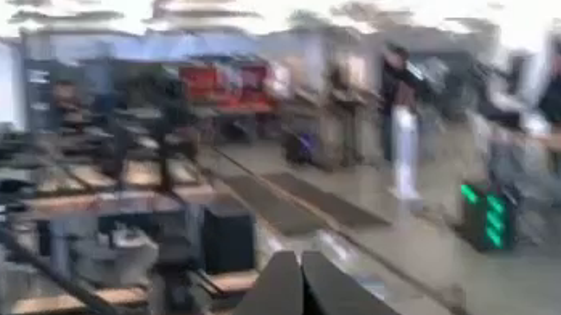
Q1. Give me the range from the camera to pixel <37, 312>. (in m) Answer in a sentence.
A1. I'd say 1.03 metres.

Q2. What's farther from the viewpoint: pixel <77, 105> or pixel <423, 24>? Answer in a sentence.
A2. That would be pixel <423, 24>.

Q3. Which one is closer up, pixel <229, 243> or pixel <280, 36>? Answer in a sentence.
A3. Pixel <229, 243> sits closer.

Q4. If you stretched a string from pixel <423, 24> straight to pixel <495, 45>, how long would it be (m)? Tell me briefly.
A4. Around 0.76 metres.

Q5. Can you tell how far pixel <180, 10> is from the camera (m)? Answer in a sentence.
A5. It's about 5.34 metres away.

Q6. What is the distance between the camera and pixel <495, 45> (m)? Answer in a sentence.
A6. I'd estimate 5.36 metres.

